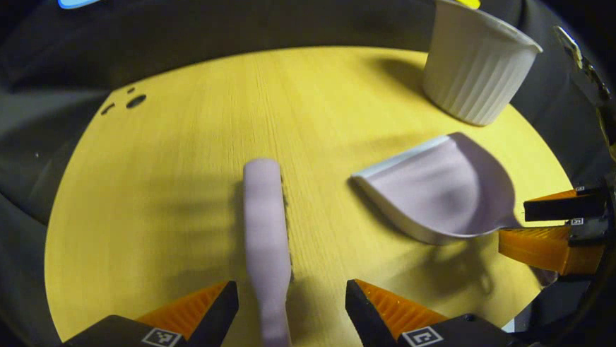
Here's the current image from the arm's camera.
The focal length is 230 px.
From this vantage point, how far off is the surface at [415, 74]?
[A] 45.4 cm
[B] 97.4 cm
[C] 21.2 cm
A

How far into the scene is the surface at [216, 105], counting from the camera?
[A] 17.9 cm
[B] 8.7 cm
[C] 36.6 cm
C

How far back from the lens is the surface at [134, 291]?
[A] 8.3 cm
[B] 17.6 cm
B

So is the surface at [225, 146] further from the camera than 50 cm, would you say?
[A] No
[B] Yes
A

